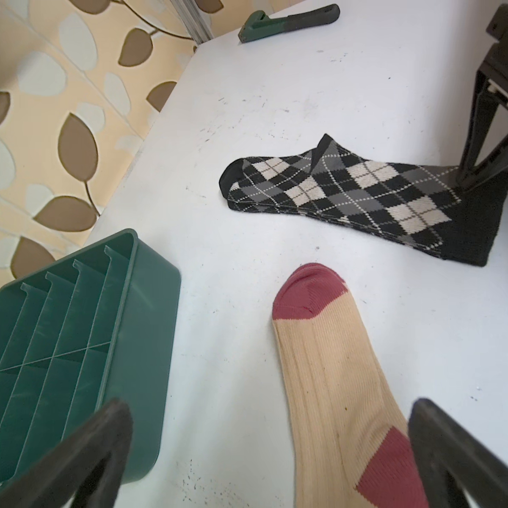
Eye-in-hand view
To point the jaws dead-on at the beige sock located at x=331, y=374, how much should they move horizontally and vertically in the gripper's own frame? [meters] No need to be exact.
Right 0.05 meters, down 0.10 meters.
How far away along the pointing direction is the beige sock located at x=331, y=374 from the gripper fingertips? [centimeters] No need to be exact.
10 centimeters.
